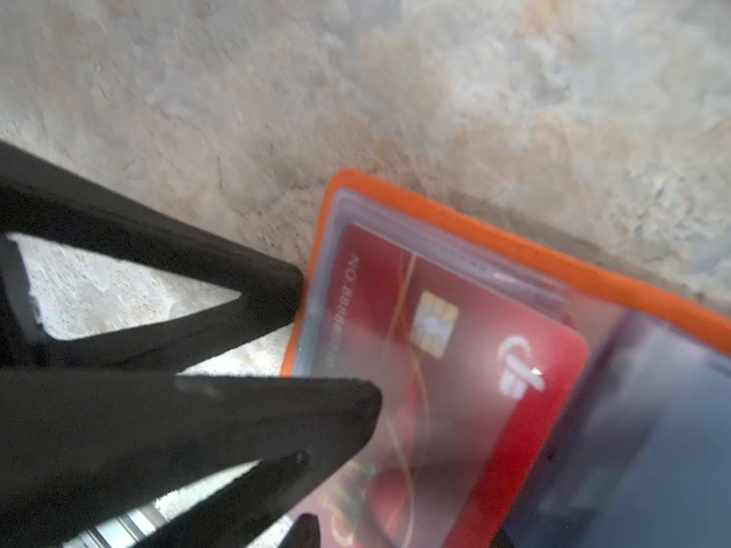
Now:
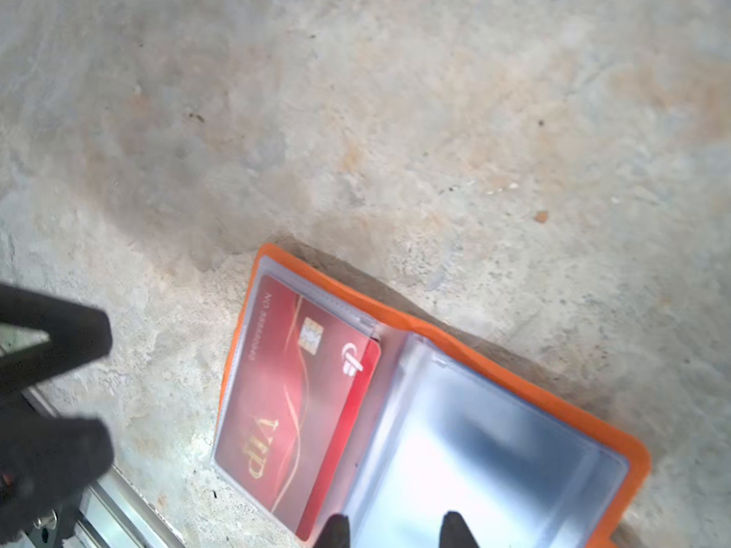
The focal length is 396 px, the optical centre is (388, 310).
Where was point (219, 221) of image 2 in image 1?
[271, 131]
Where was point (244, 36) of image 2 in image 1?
out of view
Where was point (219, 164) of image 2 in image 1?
[271, 28]
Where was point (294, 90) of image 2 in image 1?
out of view
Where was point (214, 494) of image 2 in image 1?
hidden
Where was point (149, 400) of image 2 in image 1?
hidden
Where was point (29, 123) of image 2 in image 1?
out of view
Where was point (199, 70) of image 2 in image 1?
out of view
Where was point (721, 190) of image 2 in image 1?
out of view
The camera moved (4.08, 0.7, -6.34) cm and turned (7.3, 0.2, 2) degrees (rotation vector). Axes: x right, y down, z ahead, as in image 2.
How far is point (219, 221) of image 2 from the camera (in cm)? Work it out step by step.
Same point in image 1: (271, 131)
Lens distortion: small, but non-square pixels can throw off triangulation
Depth ≈ 17.2 cm
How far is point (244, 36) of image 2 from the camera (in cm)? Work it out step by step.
Same point in image 1: out of view, so can't triangulate
Depth ≈ 15.5 cm
